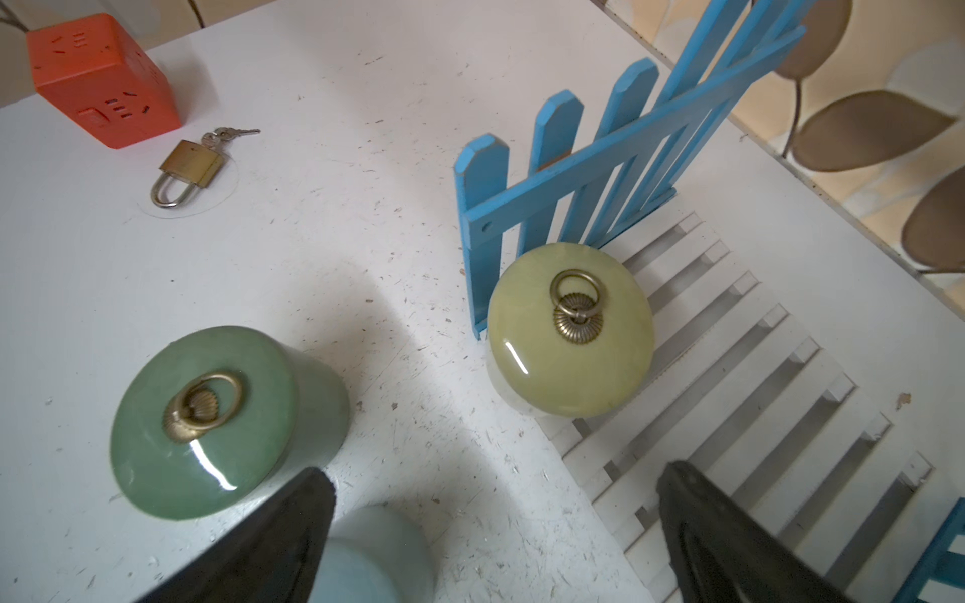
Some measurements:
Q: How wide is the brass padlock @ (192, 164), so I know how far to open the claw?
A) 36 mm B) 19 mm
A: A
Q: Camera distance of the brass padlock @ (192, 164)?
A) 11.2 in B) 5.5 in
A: A
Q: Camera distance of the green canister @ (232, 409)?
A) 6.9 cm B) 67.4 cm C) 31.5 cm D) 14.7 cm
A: D
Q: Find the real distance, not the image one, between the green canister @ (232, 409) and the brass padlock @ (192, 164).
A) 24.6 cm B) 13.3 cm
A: A
